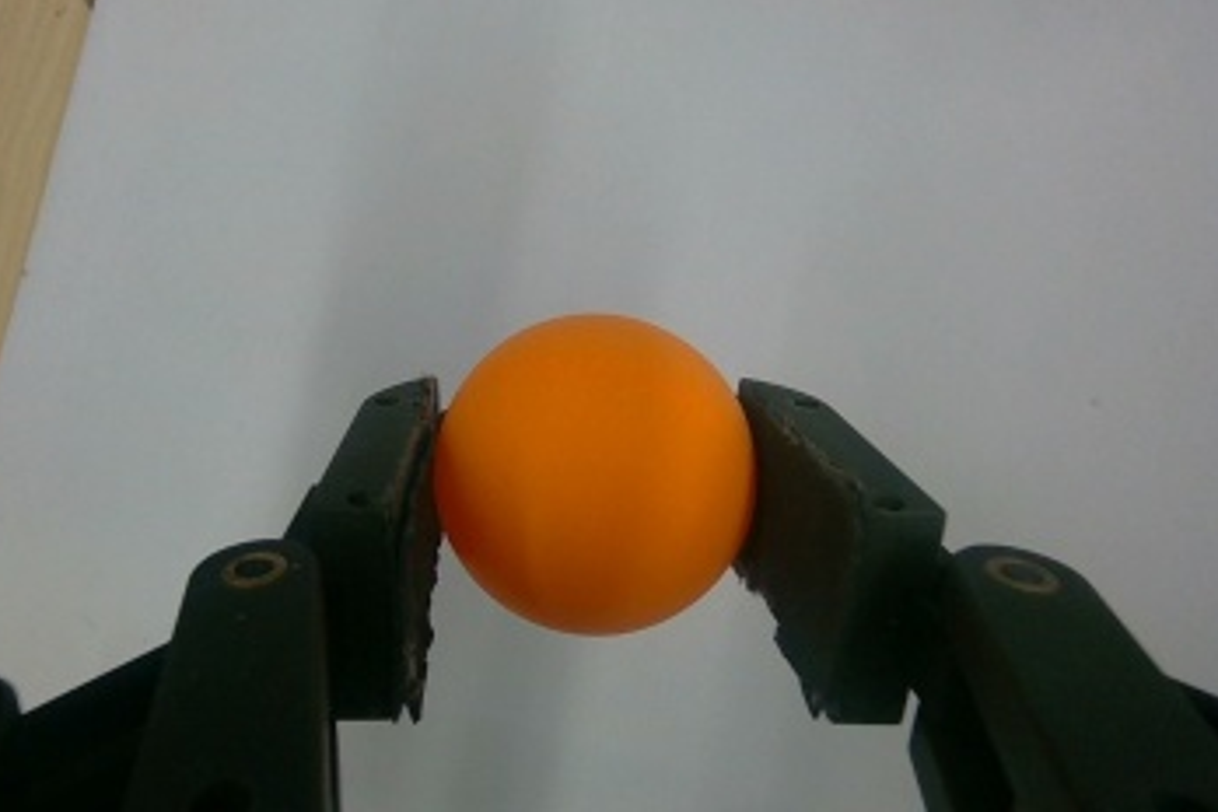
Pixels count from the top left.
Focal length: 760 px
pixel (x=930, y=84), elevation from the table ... 0 mm
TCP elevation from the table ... 126 mm
